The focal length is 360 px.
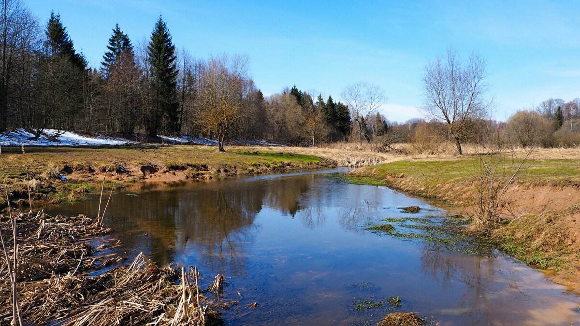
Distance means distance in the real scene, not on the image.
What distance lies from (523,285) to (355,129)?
5079 centimetres

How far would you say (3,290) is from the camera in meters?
4.92

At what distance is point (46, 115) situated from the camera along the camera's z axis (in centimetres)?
3192

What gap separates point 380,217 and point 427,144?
22.8 m

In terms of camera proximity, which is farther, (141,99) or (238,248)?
(141,99)

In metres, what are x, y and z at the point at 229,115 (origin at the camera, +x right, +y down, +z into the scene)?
(-5.59, -4.45, 33.47)

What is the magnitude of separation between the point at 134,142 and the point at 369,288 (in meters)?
36.6

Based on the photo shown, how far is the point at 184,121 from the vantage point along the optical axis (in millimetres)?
55594

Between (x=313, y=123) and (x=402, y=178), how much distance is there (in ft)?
136

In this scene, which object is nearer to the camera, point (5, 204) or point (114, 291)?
point (114, 291)

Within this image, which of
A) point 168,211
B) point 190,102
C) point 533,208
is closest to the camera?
point 533,208

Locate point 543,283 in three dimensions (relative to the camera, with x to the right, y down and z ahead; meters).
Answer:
(4.42, 2.10, 6.27)

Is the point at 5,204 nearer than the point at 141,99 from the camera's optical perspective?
Yes

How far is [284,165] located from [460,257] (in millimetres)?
25008

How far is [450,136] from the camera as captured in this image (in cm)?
2998

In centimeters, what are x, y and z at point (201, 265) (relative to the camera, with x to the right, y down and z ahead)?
(-178, 207, 724)

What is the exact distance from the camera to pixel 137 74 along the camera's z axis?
4491cm

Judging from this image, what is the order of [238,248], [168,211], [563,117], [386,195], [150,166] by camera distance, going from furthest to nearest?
[563,117], [150,166], [386,195], [168,211], [238,248]

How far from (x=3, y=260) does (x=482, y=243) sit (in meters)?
9.68

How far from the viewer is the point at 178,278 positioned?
6.25 m

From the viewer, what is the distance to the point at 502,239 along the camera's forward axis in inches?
344

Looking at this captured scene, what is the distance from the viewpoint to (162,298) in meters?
5.06

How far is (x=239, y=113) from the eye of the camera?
36312 mm
